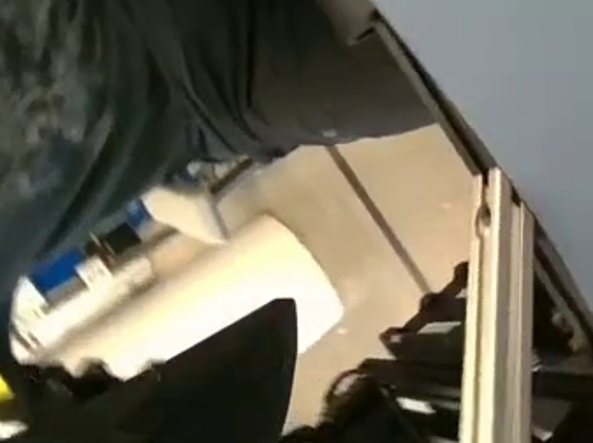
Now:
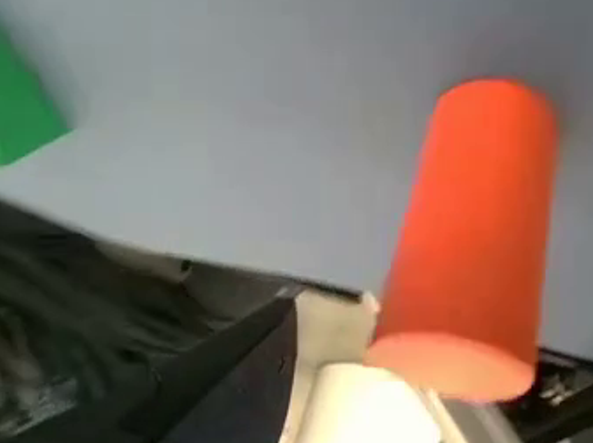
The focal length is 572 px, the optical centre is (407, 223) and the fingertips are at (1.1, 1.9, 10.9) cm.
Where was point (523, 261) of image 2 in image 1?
out of view
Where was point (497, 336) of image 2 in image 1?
out of view
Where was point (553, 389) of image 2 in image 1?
[574, 339]
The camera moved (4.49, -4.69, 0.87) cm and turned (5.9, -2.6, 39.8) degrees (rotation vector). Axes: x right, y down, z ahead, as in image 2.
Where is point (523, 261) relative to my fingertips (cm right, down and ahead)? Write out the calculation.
In image 1: out of view, so can't triangulate
Depth ~ 10.3 cm
Right of the camera = (x - centre x) * depth / focal length = (523 - 407) * 10.3 / 572 = 2.1 cm
Down from the camera = (y - centre y) * depth / focal length = (261 - 223) * 10.3 / 572 = 0.7 cm
Offset = (right, down, depth) - fingertips = (2.1, 0.7, 10.3) - (1.1, 1.9, 10.9) = (1.0, -1.2, -0.6) cm
Between the fingers? maybe
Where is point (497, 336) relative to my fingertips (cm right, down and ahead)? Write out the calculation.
In image 1: out of view, so can't triangulate
Depth ~ 9.2 cm
Right of the camera = (x - centre x) * depth / focal length = (497 - 407) * 9.2 / 572 = 1.4 cm
Down from the camera = (y - centre y) * depth / focal length = (336 - 223) * 9.2 / 572 = 1.8 cm
Offset = (right, down, depth) - fingertips = (1.4, 1.8, 9.2) - (1.1, 1.9, 10.9) = (0.3, -0.1, -1.7) cm
Between the fingers? yes
